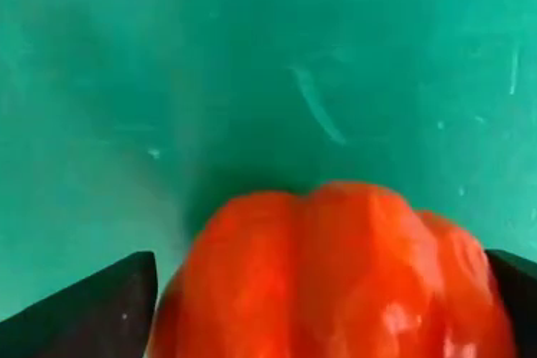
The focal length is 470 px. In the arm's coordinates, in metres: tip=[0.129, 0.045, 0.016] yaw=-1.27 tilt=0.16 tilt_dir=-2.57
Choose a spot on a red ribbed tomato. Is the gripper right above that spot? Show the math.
Red ribbed tomato: at (333, 319)
Spot straight below the gripper: (327, 269)
Gap right in the picture ≈ -0.002 m
Gap up in the picture ≈ 0.012 m (measured in the arm's xy plane; from this camera angle, the point appears below the landing spot)
Picture right, in the arm's axes = (cos(yaw), sin(yaw)) = (cos(-1.27), sin(-1.27)) = (0.296, -0.955)
Picture up, in the arm's axes = (-sin(yaw), cos(yaw)) = (0.955, 0.296)
Move = gap right · picture right + gap up · picture up = -0.002 · (0.296, -0.955) + 0.012 · (0.955, 0.296) = (0.011, 0.005) m
New position = tip + move = (0.129, 0.045) + (0.011, 0.005) = (0.140, 0.050) m
Length of the move = √(0.011² + 0.005²) = 0.012 m
Lined up (within 0.02 m)? 0.012 < 0.02, so yes
